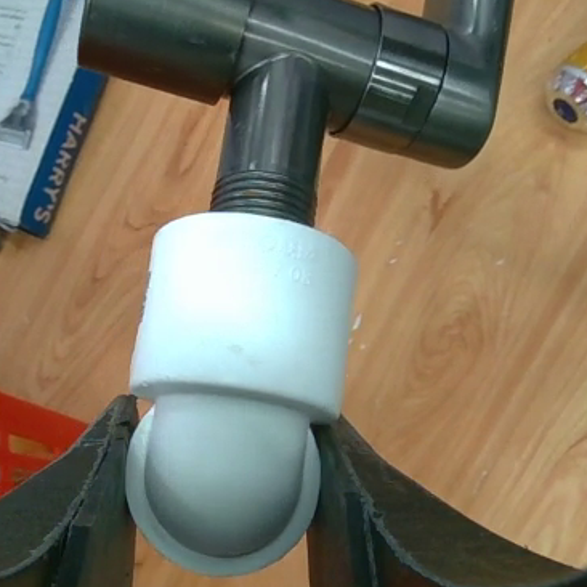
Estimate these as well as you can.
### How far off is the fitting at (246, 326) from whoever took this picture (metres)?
It's about 0.107 metres away.

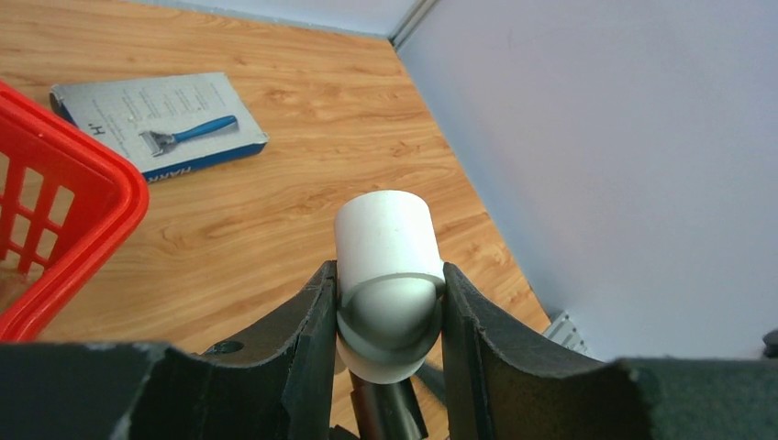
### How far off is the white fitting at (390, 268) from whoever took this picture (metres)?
It's about 0.113 metres away.

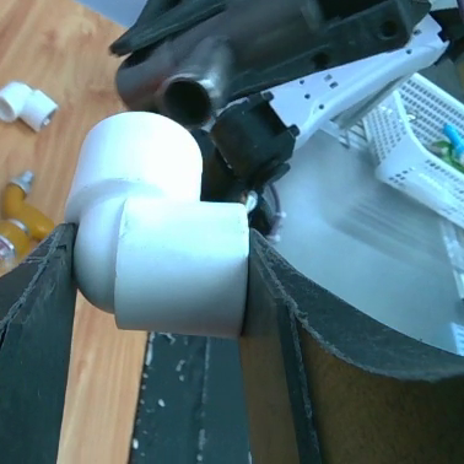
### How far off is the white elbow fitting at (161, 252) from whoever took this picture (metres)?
It's about 0.122 metres away.

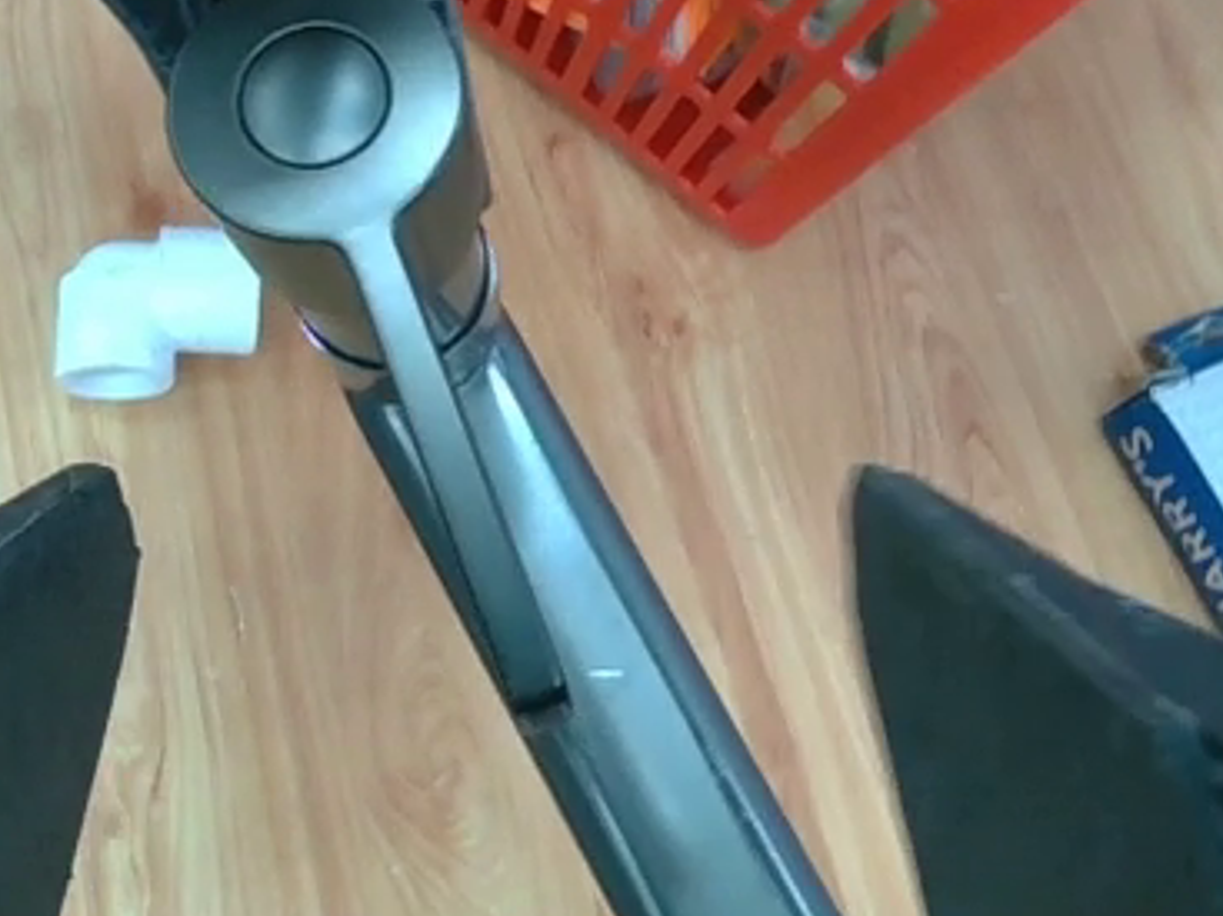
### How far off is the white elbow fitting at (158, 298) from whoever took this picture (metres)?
It's about 0.408 metres away.

